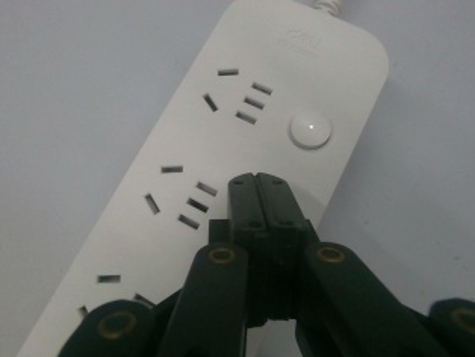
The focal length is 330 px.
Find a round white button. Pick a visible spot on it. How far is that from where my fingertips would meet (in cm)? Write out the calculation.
Where the fingertips would meet: at (244, 200), depth ~ 11.2 cm
Round white button: at (312, 126), depth ~ 11.4 cm
Ahead = object depth - fingertip depth = 11.4 - 11.2 = 0.2 cm
Right of the fingertips ~ 2.4 cm
Down from the fingertips ~ -2.6 cm
Straight-line distance = sqrt(ahead**2 + right**2 + down**2) = sqrt(0.2**2 + 2.4**2 + (-2.6)**2) = 3.5 cm
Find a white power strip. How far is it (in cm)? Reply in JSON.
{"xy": [266, 111], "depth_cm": 11.7}
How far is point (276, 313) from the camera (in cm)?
7.5
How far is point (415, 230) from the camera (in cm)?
13.5
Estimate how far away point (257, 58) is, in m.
0.12
